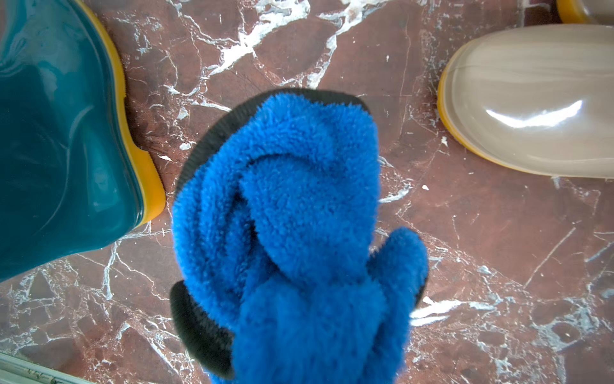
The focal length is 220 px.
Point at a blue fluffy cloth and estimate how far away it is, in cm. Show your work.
Pixel: (276, 208)
Edge pixels: (192, 295), (375, 221)
Span in the image = √((375 − 192)² + (295 − 221)²) = 197 px
Physical span ≈ 6.2 cm
Depth = focal length × physical span / span in the image = 220 × 6.2 / 197 = 6.9 cm
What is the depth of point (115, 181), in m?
0.194
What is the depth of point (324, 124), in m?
0.072
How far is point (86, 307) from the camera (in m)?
0.282
